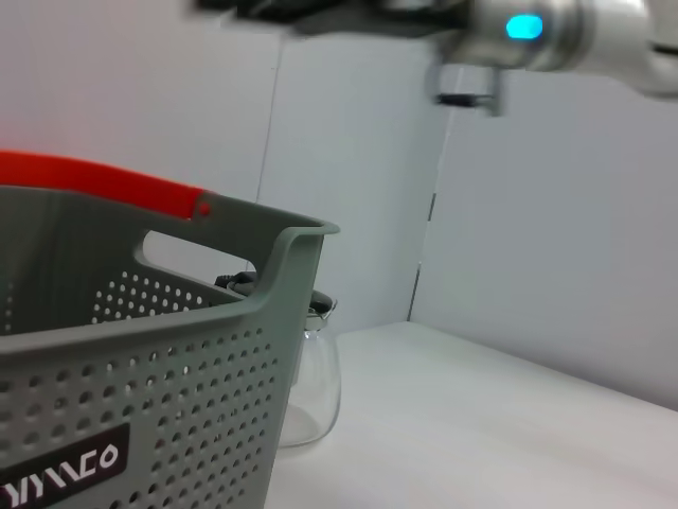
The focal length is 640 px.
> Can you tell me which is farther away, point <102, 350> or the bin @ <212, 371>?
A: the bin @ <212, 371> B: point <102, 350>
A
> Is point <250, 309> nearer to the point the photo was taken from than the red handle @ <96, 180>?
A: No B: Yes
B
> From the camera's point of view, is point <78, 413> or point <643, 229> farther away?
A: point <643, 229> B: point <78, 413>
A
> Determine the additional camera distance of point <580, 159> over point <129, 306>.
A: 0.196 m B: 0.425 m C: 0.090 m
B
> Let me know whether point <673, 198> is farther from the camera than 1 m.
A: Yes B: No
B
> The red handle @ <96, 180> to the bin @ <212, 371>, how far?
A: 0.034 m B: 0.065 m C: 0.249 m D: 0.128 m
C
